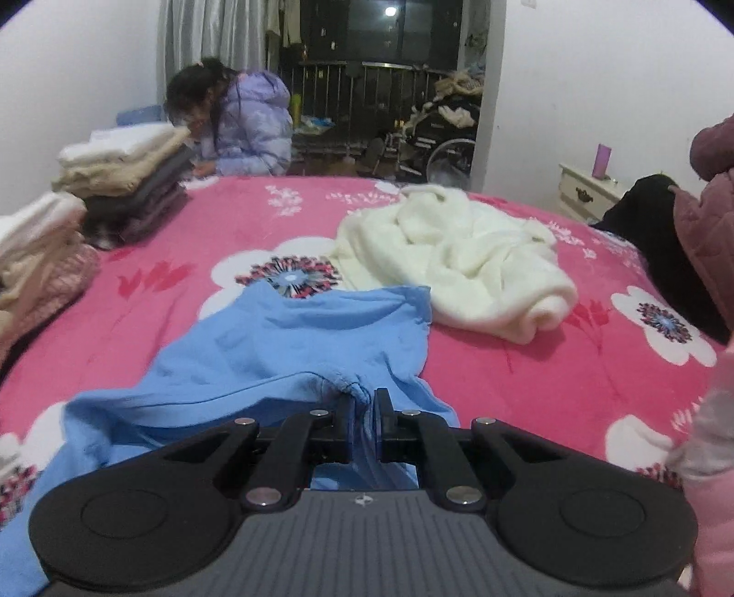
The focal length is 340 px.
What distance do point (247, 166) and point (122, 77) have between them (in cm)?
106.9

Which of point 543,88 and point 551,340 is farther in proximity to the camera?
point 543,88

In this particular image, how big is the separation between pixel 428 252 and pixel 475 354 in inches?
5.82

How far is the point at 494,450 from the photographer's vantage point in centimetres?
7.2

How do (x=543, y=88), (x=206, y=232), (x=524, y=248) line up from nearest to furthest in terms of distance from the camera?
(x=524, y=248), (x=206, y=232), (x=543, y=88)

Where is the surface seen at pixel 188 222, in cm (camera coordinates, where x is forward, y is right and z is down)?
(55.5, -32.5, -17.2)

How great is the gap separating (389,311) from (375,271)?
0.082m

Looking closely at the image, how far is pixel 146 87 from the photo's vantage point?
4.097 feet

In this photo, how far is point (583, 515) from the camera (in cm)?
4.7

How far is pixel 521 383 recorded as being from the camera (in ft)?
0.975

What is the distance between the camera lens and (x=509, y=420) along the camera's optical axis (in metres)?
0.260

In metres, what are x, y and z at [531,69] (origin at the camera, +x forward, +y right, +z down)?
(1.182, 0.798, -1.181)

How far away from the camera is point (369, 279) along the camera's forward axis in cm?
41.4

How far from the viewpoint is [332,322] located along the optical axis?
0.331 m

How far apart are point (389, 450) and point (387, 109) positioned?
3287 millimetres

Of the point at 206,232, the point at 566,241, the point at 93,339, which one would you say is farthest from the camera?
the point at 566,241

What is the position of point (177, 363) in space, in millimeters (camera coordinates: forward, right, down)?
(248, -153, 38)

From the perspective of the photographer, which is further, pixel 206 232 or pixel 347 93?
pixel 347 93

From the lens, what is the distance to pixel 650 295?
1.597ft

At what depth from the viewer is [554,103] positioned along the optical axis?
4.055 ft

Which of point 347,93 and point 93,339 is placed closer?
point 93,339

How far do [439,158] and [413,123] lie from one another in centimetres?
30.8

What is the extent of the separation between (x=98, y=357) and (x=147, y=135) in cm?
41.7
